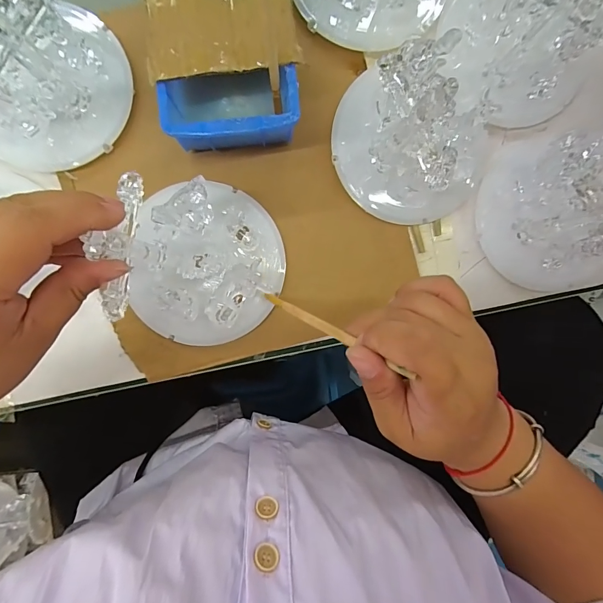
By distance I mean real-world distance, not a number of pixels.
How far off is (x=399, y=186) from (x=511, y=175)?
0.101m

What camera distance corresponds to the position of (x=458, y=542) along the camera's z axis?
0.214 metres

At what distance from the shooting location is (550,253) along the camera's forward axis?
30.1cm

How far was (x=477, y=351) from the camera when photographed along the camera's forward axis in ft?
0.605

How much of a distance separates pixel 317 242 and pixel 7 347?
221 millimetres

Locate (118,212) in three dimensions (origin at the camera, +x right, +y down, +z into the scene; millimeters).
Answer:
(-89, -43, 176)

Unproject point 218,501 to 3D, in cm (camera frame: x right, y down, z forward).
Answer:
(-4.8, 11.6, 21.1)

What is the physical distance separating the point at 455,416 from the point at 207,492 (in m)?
0.147

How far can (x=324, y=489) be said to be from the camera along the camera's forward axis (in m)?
0.226

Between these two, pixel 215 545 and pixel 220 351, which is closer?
pixel 215 545

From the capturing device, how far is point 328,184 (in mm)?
305

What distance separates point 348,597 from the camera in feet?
0.563

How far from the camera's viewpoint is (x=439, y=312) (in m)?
0.187

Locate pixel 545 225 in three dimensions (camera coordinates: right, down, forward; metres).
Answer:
(0.187, -0.058, 0.280)

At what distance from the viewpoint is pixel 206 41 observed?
0.808ft

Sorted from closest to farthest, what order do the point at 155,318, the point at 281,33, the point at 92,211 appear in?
the point at 92,211
the point at 281,33
the point at 155,318

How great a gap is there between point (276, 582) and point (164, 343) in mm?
188

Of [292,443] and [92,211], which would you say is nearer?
[92,211]

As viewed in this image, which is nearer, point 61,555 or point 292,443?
point 61,555

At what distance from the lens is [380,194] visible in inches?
11.92

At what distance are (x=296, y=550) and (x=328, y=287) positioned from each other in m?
0.189

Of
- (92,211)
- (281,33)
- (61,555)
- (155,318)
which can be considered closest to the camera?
(92,211)

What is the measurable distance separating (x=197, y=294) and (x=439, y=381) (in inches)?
7.79
